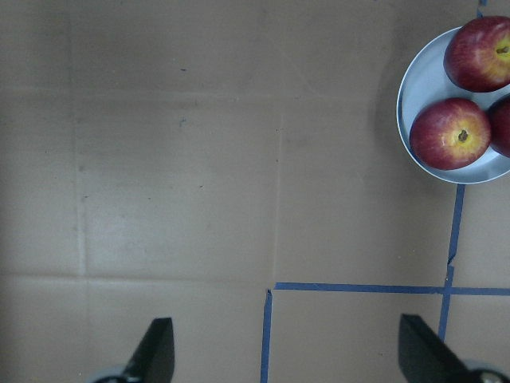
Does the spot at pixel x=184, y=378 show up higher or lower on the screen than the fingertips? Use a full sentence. In the image, the spot at pixel x=184, y=378 appears lower than the fingertips.
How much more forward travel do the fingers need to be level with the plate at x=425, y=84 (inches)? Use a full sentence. Along the tool axis, the plate at x=425, y=84 sits beyond the tool tip by 11.8 inches.
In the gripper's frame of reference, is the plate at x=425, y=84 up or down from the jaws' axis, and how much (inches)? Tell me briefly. Go 6.3 inches up.
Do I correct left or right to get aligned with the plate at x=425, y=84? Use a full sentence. Relative to my fingers, the plate at x=425, y=84 is on my right.
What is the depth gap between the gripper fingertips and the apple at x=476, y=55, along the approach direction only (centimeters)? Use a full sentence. The along-axis distance from the fingertips to the apple at x=476, y=55 works out to 23.3 centimeters.
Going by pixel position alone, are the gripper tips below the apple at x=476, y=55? Yes.
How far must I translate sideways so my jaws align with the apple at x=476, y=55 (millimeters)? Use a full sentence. Taken left-right from the claw, the apple at x=476, y=55 is located 213 millimeters to the right.
